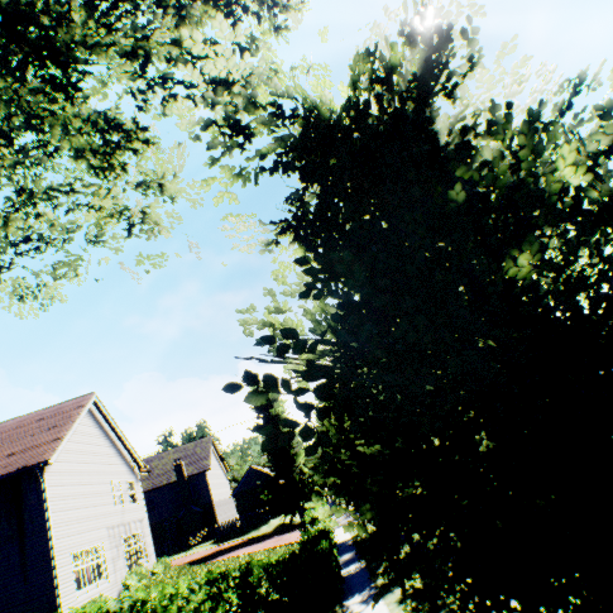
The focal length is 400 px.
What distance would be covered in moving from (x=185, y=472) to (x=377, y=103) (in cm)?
4716

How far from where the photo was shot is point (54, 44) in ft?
15.8

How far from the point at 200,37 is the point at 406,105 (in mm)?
1649

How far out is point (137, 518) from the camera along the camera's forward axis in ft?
81.2

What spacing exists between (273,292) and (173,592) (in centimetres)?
1379

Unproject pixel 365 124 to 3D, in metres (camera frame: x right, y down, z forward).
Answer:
(0.44, -1.32, 3.11)

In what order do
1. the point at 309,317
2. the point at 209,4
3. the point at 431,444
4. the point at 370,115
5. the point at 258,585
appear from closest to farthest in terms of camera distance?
the point at 431,444
the point at 370,115
the point at 309,317
the point at 209,4
the point at 258,585

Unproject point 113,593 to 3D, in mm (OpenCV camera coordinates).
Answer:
(-9868, 14679, 19478)

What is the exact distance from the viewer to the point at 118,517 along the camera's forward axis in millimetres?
22652

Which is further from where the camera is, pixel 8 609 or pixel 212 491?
pixel 212 491

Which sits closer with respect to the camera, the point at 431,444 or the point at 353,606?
the point at 431,444

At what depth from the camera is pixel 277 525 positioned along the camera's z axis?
123 ft

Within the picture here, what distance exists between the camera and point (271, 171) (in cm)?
329

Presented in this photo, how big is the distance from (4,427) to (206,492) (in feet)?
81.4

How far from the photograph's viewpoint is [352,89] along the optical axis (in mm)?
3259

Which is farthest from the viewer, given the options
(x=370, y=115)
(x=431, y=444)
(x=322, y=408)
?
(x=370, y=115)

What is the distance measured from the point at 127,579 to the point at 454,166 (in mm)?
26339

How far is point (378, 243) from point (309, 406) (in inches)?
55.4

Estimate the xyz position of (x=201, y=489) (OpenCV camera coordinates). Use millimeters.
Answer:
(-11555, 20339, 43068)

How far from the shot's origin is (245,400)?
7.24 ft

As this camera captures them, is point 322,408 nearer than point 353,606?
Yes

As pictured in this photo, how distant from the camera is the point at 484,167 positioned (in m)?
3.48

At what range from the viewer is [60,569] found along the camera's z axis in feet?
54.5
